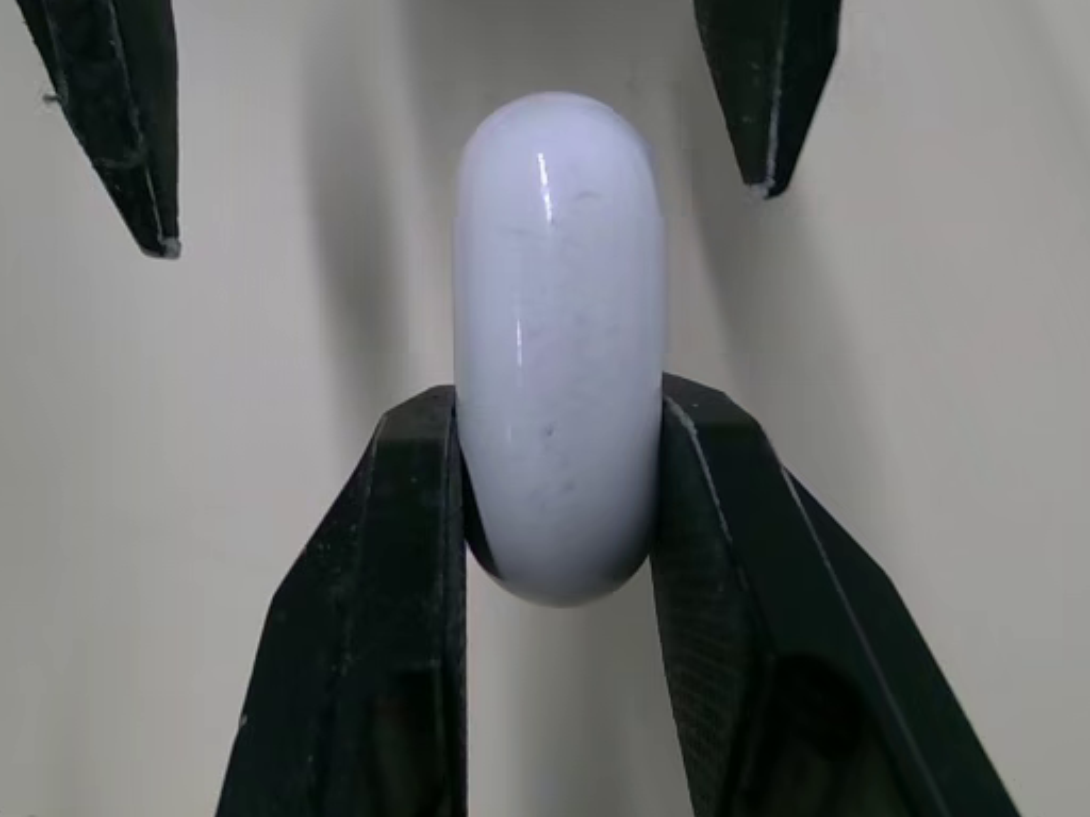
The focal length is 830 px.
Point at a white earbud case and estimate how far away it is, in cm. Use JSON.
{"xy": [558, 341], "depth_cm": 7.3}
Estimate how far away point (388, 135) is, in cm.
18.9
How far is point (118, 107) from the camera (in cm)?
9.1
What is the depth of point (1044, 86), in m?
0.191
